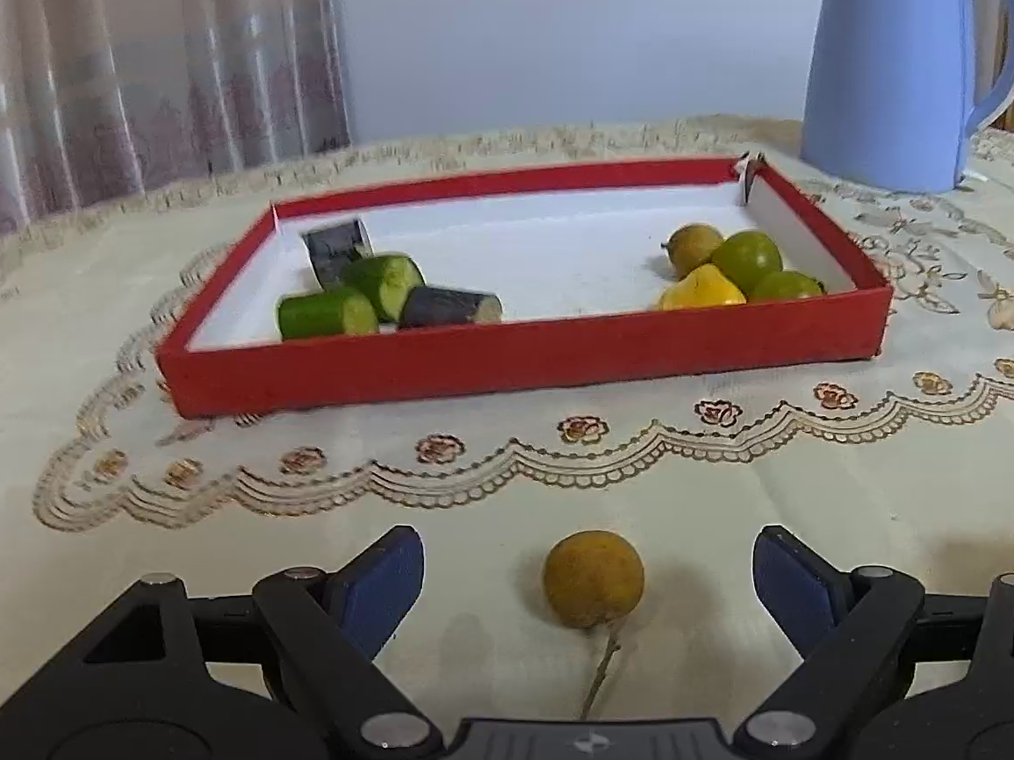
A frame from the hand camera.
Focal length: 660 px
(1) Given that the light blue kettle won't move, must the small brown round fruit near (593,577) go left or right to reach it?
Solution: right
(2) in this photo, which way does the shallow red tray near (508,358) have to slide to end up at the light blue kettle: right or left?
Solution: right
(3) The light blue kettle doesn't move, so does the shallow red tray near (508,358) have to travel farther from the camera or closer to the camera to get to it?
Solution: farther
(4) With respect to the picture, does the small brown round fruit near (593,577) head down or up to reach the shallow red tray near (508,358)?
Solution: up
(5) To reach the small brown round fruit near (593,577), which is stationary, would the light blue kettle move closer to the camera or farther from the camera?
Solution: closer
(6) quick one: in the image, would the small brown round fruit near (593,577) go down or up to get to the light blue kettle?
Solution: up
